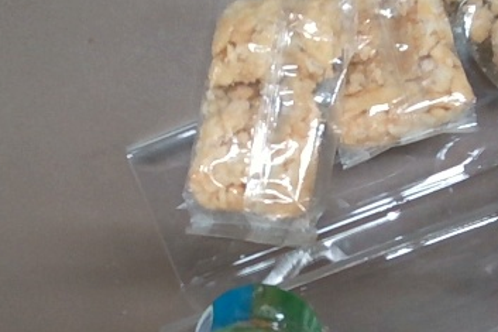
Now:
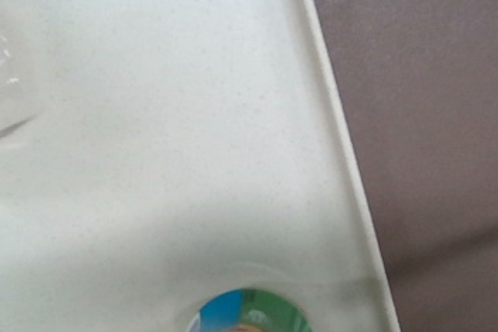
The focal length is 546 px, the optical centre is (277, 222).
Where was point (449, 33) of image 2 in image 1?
[17, 195]
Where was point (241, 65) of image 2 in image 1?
out of view
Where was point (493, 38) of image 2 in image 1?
[42, 209]
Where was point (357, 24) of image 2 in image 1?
out of view
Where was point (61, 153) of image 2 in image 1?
out of view
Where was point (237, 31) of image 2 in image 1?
out of view
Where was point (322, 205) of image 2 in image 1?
out of view
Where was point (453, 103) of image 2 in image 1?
[7, 238]
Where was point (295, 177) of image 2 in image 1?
out of view
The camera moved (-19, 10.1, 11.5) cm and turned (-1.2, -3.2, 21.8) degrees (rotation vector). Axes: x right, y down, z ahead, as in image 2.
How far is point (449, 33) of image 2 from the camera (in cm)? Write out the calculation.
Same point in image 1: (17, 195)
Lens distortion: small
Without the rotation = (17, 195) rotated by (1.2, 3.2, -21.8) degrees = (59, 275)
Parallax in x = 59 - 449 = -390 px
Pixels from centre = 59 - 277 = -218 px
Depth = (focal length × move right - pixels from centre × move ahead) / parallax = (546 × (-19) - (-218) × 11.5) / (-390) = (-10374 - (-2507)) / (-390) = -7867 / (-390) = 20.2 cm
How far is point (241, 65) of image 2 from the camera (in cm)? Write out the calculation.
Same point in image 1: out of view, so can't triangulate
Depth by eye ≈ 19.9 cm
